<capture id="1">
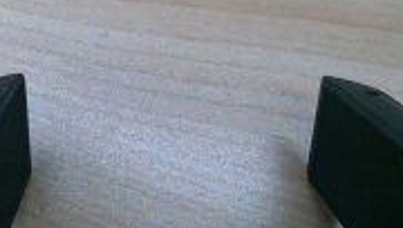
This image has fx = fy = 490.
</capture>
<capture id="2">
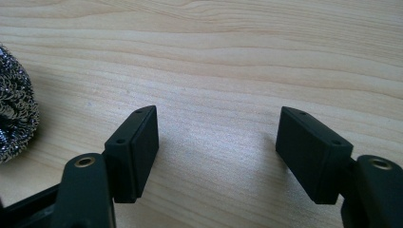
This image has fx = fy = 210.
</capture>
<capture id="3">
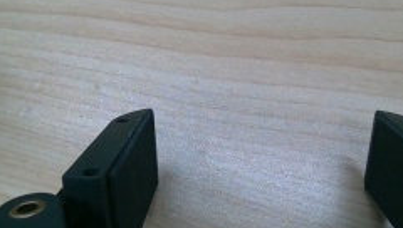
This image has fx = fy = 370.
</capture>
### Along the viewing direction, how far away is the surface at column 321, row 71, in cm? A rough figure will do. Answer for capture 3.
12 cm

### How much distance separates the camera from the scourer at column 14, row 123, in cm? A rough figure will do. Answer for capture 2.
9 cm

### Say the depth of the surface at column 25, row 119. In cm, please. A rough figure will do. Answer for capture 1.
9 cm

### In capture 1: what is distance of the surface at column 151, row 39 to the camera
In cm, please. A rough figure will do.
12 cm

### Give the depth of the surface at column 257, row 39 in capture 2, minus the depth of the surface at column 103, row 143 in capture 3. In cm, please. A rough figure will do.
7 cm

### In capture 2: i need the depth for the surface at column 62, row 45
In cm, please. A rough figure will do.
14 cm

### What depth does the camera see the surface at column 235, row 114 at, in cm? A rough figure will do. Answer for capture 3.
12 cm

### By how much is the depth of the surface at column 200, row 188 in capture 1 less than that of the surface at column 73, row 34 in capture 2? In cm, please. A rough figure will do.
4 cm

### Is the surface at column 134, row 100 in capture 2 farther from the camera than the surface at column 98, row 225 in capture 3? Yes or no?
Yes

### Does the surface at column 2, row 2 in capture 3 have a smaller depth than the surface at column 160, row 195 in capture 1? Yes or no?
No

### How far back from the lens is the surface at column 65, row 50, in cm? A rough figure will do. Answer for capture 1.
12 cm

